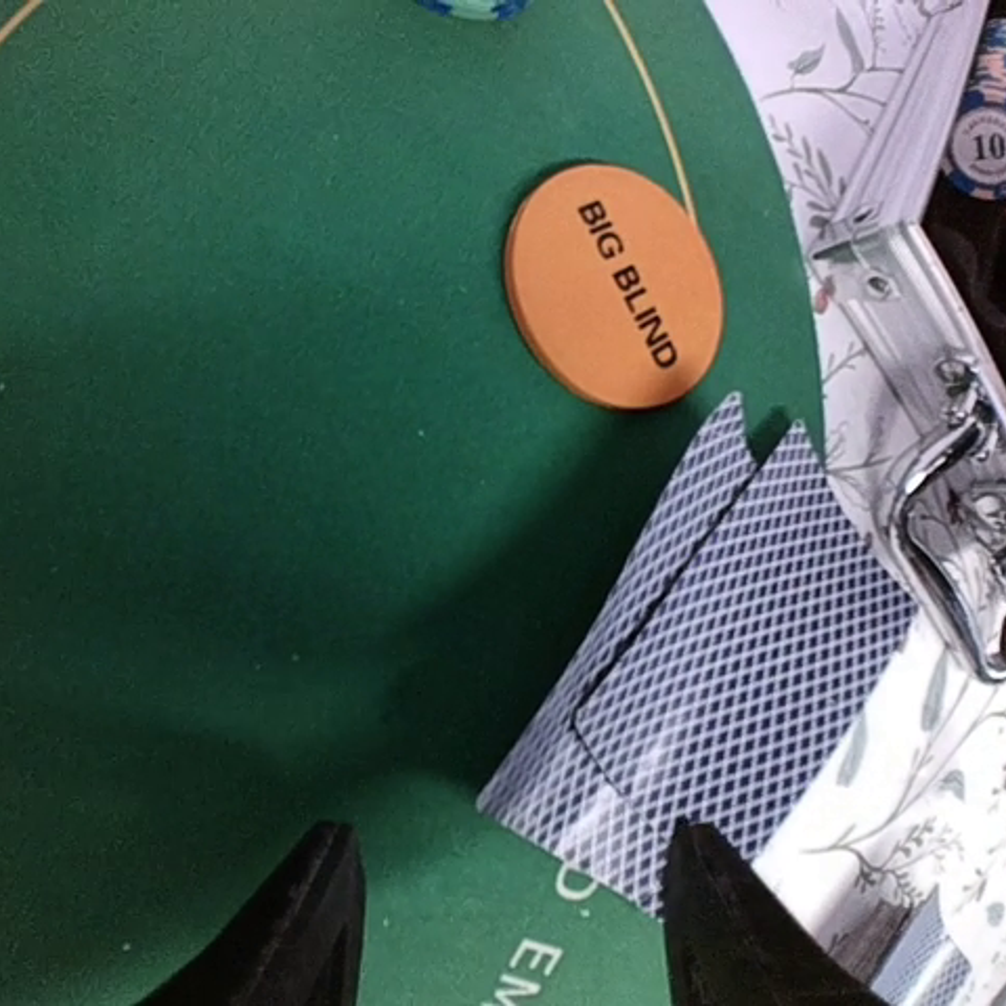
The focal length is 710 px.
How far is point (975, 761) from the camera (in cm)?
20.5
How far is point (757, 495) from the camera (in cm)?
13.9
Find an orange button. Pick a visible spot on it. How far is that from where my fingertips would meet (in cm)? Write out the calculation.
Where the fingertips would meet: at (514, 855), depth ≈ 9.4 cm
Orange button: at (613, 283), depth ≈ 12.8 cm
Ahead = object depth − fingertip depth = 12.8 − 9.4 = 3.4 cm
Right of the fingertips ≈ 1.8 cm
Down from the fingertips ≈ -9.1 cm
Distance = √(ahead² + right² + down²) = √(3.4² + 1.8² + (-9.1)²) = 9.9 cm
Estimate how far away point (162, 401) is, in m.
0.095
